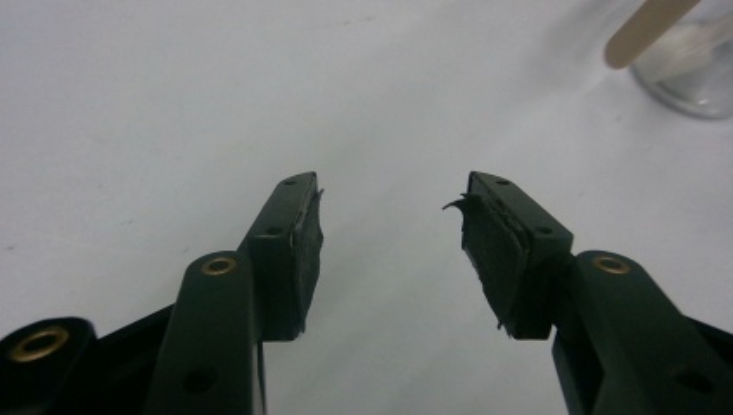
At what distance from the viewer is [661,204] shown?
19.1 centimetres

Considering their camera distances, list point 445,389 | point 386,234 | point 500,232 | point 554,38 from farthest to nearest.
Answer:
point 554,38
point 386,234
point 445,389
point 500,232

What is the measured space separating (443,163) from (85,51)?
0.680ft

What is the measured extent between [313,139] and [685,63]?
0.226 metres

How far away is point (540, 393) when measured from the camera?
6.14 inches

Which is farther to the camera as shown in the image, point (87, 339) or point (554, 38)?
point (554, 38)

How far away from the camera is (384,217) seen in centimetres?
18.1

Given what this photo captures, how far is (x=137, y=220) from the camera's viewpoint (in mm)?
175

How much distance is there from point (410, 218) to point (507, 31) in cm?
13.6

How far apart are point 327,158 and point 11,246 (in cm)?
14.8

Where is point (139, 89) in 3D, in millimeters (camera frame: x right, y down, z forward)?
(-123, -64, 201)

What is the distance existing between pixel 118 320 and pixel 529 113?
225 mm

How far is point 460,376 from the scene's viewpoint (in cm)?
15.7

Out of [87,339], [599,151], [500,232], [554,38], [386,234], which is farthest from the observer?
[554,38]

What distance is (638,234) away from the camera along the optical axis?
0.185 m

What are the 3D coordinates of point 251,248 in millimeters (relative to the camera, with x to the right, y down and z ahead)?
(-24, 8, 78)

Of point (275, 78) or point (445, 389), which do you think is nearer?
point (445, 389)

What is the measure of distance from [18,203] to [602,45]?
326 millimetres

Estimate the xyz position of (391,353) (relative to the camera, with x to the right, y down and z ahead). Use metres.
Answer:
(0.011, 0.062, 0.159)

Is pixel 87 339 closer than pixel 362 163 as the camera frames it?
Yes

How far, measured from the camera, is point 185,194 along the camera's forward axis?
0.181m

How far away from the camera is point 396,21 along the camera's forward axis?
22.5 centimetres

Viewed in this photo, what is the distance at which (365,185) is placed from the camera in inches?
7.34
